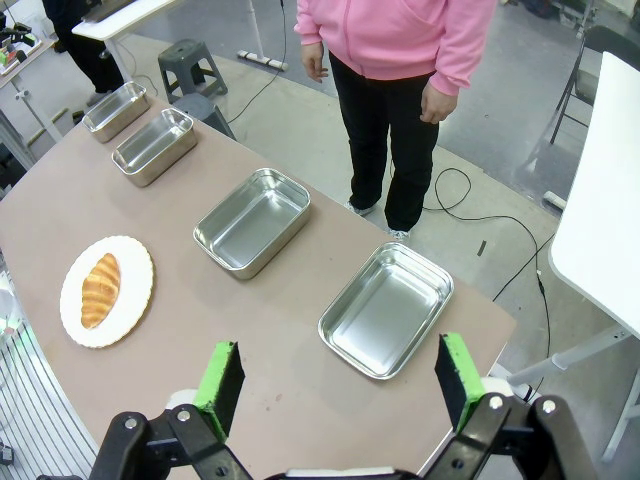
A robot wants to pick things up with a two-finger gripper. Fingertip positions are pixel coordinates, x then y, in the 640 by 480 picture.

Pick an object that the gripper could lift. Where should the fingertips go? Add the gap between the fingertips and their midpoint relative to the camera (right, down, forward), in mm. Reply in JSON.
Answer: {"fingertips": [[342, 277], [371, 293]], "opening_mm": 50, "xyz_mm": [54, 58, 540]}

